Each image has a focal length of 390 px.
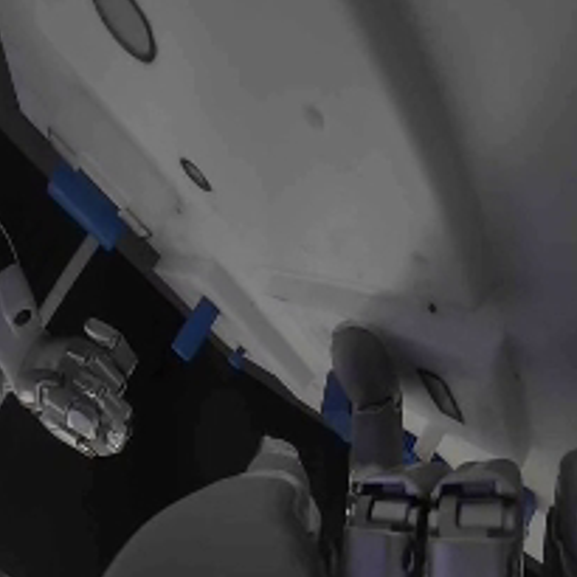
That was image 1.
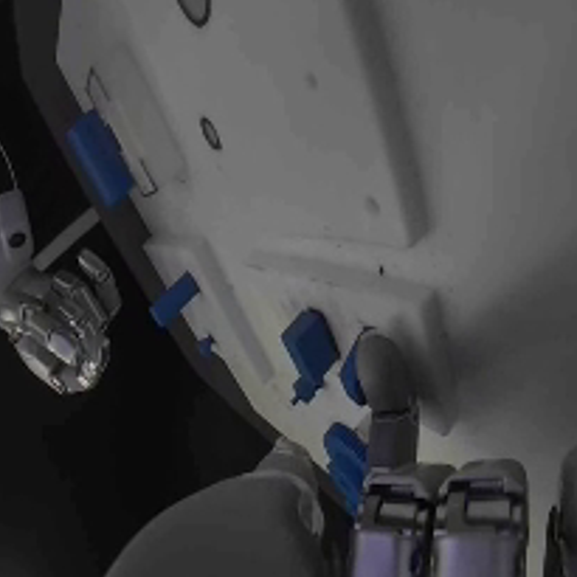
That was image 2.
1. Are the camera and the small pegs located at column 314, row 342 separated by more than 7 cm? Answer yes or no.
yes
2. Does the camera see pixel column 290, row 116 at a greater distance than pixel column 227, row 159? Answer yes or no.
no
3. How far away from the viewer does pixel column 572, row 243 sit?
7.0 cm.
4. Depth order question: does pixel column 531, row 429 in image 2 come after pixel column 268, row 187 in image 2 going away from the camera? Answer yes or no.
no
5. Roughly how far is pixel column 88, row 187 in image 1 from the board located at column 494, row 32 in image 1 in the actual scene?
I'd say 26.6 cm.
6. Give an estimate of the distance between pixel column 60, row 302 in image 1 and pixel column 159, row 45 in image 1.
approx 132.3 cm
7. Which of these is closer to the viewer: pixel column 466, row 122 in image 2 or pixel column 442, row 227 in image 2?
Pixel column 466, row 122 in image 2 sits closer.
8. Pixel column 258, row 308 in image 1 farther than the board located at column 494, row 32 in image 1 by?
20.5 cm behind.
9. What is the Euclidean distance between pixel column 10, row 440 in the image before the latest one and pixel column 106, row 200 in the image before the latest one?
It comes to 128.3 cm.
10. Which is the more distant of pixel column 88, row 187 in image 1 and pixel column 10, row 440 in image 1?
Pixel column 10, row 440 in image 1 is more distant.
